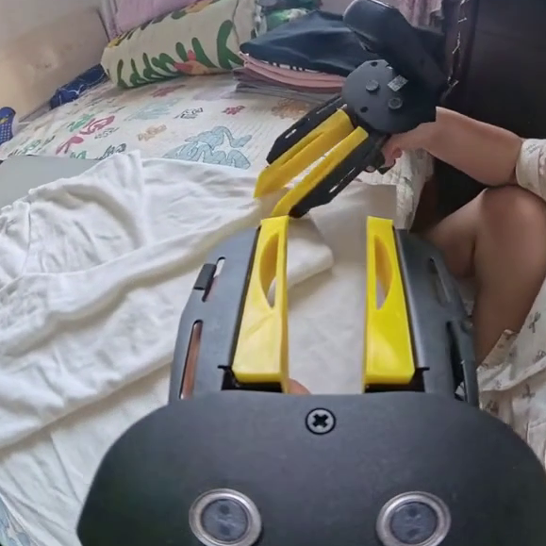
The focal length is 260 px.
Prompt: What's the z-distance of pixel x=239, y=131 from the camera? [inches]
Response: About 23.7in.

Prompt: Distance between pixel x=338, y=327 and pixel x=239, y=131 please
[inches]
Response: About 21.4in, straight-line.

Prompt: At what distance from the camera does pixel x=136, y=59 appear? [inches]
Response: It's roughly 43.3in from the lens.

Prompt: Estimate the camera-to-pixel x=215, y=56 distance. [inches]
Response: The depth is 36.1in.

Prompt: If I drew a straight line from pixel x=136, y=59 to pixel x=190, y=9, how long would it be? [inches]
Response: Roughly 18.2in.

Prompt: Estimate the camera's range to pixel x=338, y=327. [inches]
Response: Depth: 10.7in.

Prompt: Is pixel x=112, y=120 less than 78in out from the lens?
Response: Yep.

